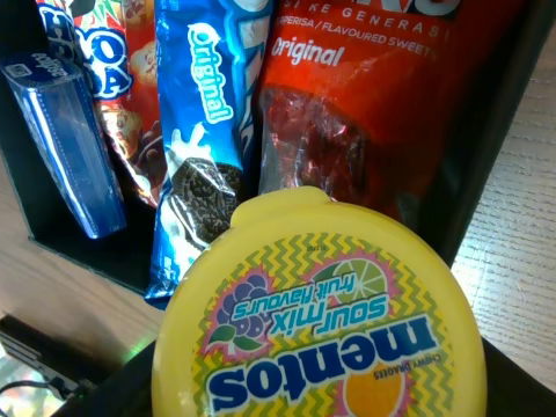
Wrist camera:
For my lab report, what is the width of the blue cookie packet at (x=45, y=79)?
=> About 2.6 cm.
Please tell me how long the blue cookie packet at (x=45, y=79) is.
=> About 8.2 cm.
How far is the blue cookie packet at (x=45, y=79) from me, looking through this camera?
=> About 13.6 cm.
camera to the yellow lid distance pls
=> About 6.7 cm.
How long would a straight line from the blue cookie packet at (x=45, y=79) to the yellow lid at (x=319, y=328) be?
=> About 13.8 cm.
